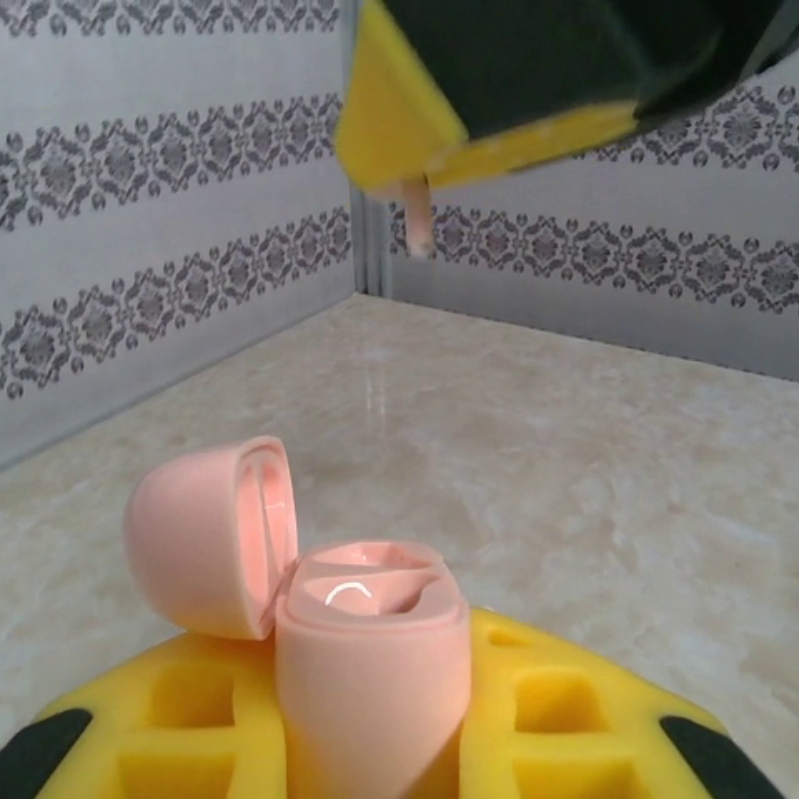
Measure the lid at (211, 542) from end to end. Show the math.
True size ≈ 2.0 cm
Edges: (202, 453), (221, 636)
Size in the image = √((221 - 202)² + (636 - 453)²) = 184 px
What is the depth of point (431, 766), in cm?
6.1
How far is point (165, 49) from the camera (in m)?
0.582
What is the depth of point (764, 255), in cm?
62.0
